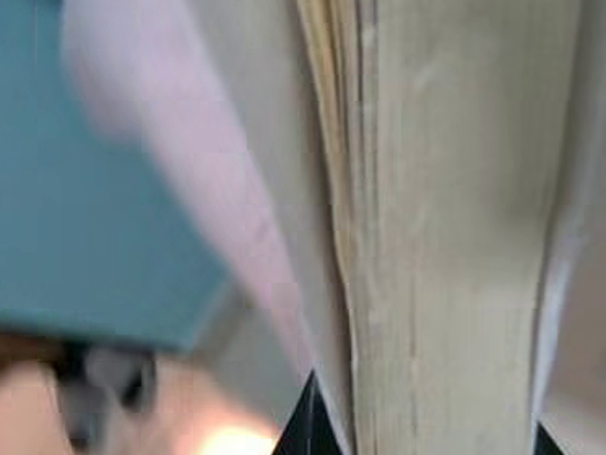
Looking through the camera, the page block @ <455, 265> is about 61 millimeters away.
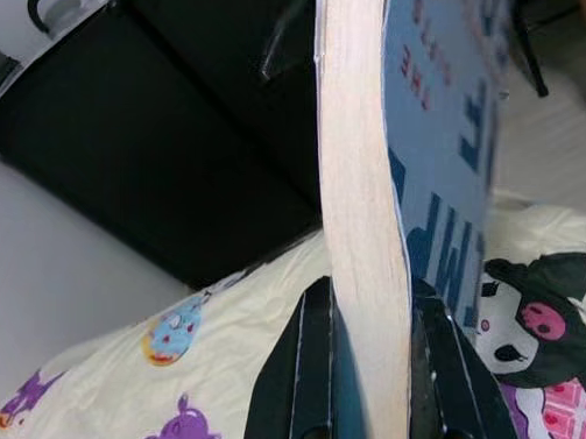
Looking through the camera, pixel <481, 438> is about 66 millimeters away.
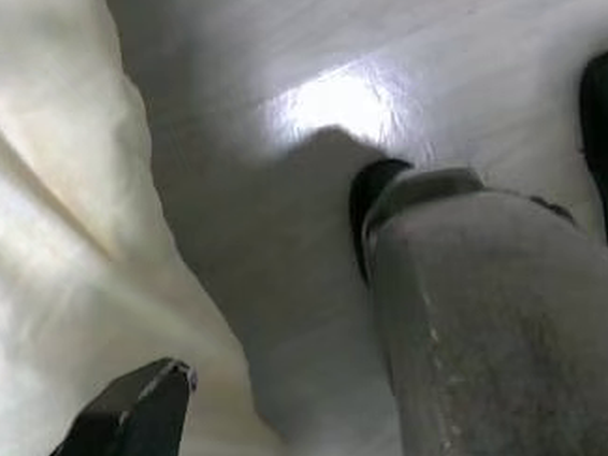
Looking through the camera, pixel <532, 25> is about 633 millimeters away.
